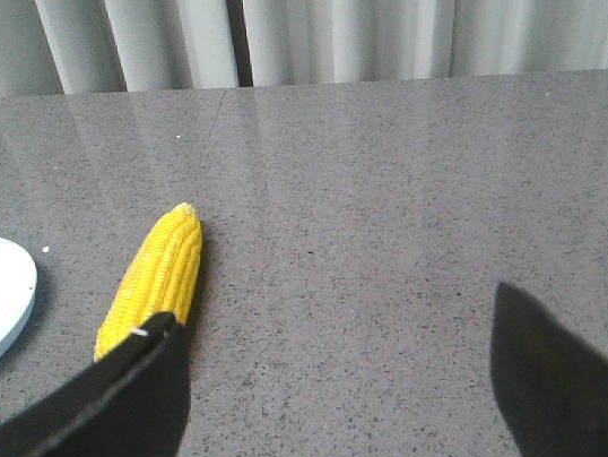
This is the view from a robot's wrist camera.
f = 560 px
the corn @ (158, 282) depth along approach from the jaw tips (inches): 9.3
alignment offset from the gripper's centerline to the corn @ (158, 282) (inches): left 4.8 and down 4.6
